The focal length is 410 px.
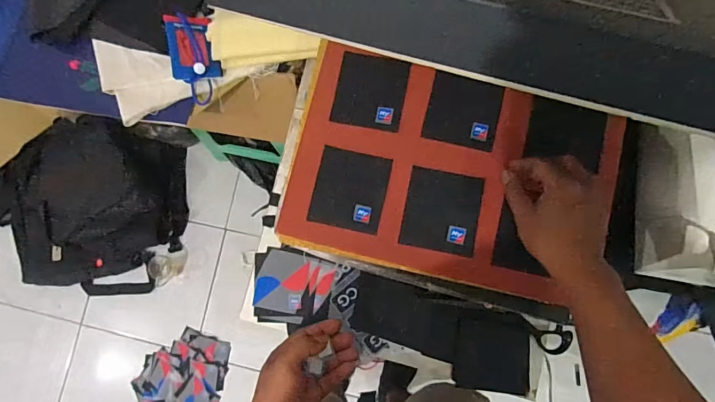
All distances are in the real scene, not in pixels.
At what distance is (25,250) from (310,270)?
118.2 centimetres

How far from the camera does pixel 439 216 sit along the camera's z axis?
0.515 meters

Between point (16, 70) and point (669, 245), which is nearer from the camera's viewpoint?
point (669, 245)

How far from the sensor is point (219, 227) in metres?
1.309

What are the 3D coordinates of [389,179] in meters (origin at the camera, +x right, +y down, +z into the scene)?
(0.039, -0.026, 0.525)

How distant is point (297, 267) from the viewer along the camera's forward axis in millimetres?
649

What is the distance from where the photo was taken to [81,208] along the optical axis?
125.9 centimetres

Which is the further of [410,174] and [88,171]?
[88,171]

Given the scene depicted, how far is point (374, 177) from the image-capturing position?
1.724 feet

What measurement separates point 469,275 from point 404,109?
0.729 ft

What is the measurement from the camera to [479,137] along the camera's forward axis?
0.526 m

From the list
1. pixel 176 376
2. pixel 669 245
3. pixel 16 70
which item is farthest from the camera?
pixel 176 376

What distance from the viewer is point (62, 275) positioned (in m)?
1.282

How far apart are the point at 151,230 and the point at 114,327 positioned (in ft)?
1.090

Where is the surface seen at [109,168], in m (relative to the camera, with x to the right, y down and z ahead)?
(-0.767, -0.099, 1.252)

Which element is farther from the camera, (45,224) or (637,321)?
(45,224)

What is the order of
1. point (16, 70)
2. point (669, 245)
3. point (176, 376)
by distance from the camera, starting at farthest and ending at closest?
point (176, 376) → point (16, 70) → point (669, 245)

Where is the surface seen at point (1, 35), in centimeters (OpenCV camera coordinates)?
(-68.2, -31.7, 78.0)

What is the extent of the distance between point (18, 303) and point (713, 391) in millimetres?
2122

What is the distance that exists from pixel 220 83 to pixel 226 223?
70.9 cm

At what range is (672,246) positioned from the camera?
491mm

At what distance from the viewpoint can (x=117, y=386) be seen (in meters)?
1.368

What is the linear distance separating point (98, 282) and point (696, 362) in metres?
1.836
